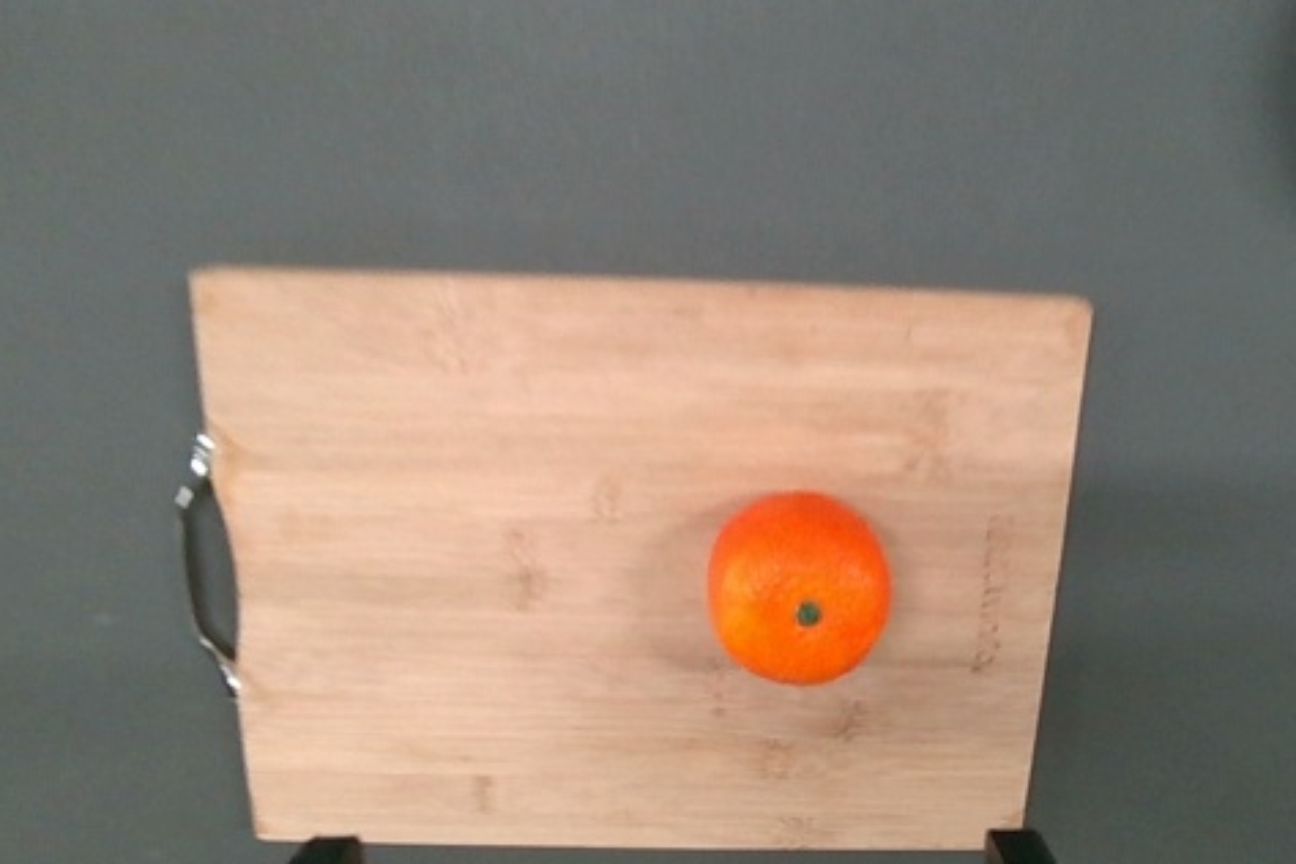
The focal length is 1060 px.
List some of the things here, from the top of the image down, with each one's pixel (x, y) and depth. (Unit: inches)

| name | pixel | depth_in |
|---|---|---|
| wooden cutting board | [471, 520] | 16.3 |
| orange fruit | [799, 583] | 14.3 |

